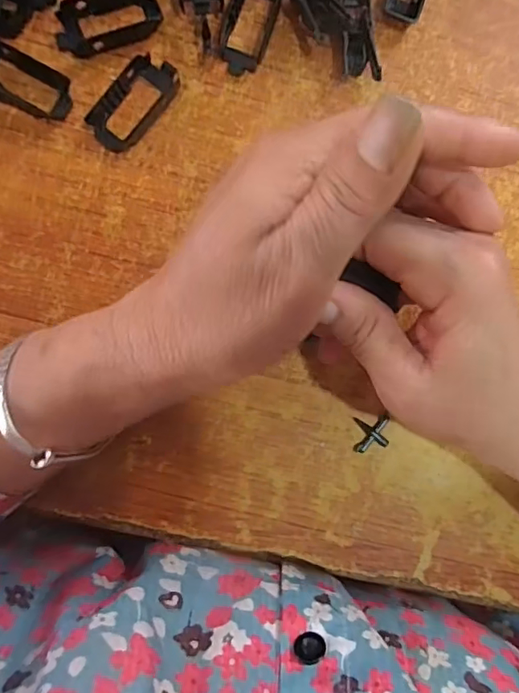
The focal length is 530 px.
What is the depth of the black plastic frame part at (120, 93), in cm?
26.0
